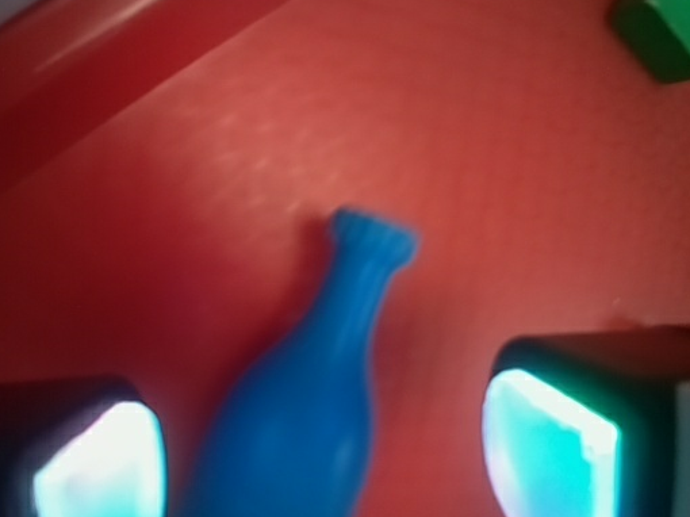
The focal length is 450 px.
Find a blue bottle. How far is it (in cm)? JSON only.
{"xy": [284, 459], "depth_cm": 7.8}
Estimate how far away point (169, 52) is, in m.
0.088
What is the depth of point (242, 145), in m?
0.097
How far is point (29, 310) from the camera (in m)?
0.088
